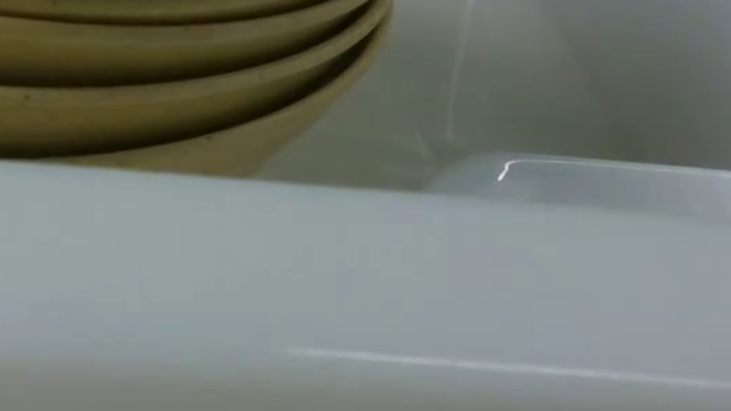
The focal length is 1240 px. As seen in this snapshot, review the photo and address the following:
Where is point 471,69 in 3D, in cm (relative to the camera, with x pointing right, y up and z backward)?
(4.0, 5.2, -49.6)

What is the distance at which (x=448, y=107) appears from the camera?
46.8 centimetres

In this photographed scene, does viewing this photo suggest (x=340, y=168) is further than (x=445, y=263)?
Yes

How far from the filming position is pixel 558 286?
4.72 inches

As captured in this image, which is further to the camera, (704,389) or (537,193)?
(537,193)

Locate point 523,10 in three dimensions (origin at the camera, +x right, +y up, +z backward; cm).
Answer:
(6.5, 8.2, -55.2)

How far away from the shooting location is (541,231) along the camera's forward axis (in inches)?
4.92

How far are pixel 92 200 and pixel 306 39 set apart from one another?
14.3 centimetres

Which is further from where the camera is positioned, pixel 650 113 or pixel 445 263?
pixel 650 113

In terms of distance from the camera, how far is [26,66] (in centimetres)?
21.2

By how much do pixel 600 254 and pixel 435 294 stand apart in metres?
0.018

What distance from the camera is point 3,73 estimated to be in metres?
0.212

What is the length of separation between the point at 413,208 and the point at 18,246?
0.039 metres

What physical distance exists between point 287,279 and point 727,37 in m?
0.331

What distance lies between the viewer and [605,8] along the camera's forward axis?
50.1 centimetres

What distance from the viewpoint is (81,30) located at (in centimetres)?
21.1

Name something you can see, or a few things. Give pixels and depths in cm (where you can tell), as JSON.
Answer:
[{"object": "plate", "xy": [671, 189], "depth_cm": 30.2}, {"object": "white tub", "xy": [103, 333]}]

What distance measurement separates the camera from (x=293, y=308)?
4.38 inches
